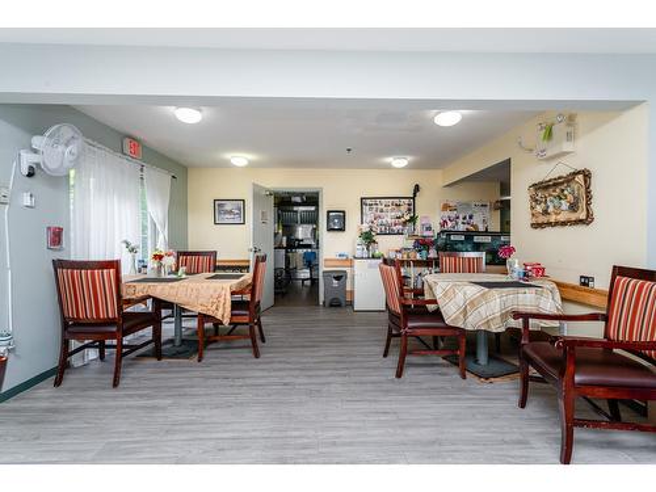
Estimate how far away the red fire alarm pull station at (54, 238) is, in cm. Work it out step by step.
Endpoints: (55, 225), (55, 250)
True size ≈ 21.0 cm
Apparent size = 250 - 225 = 25 px
Focal length ≈ 310 px
Depth = focal length · true size / apparent size = 310 · 21.0 / 25 = 260.4 cm
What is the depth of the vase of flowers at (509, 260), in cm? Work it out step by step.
Endpoints: (505, 244), (513, 277)
True size ≈ 33.4 cm
Apparent size = √((513 - 505)² + (277 - 244)²) = 34 px
Depth = focal length · true size / apparent size = 310 · 33.4 / 34 = 304.5 cm
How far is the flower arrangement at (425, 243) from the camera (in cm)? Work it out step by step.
Endpoints: (413, 244), (434, 242)
True size ≈ 35.6 cm
Apparent size = √((434 - 413)² + (244 - 242)²) = 21 px
Depth = focal length · true size / apparent size = 310 · 35.6 / 21 = 525.5 cm
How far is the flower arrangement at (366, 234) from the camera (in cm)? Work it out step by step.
Endpoints: (367, 225), (367, 246)
True size ≈ 34.9 cm
Apparent size = 246 - 225 = 21 px
Depth = focal length · true size / apparent size = 310 · 34.9 / 21 = 515.2 cm
